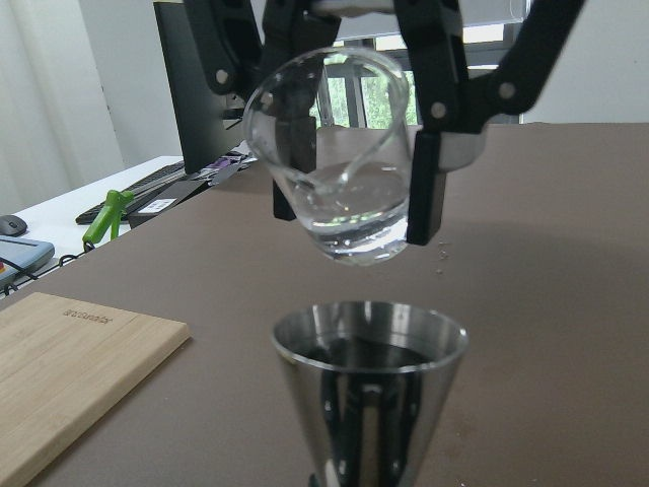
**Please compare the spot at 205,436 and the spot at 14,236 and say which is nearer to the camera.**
The spot at 205,436 is in front.

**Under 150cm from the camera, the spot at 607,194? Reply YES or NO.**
YES

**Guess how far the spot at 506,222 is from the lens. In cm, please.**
66.4cm from the camera.

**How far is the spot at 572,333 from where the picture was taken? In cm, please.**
Its depth is about 43.0cm.

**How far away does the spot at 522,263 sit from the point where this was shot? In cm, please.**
Somewhere near 55.5cm.

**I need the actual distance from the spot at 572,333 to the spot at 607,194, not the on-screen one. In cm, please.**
I'd say 38.8cm.

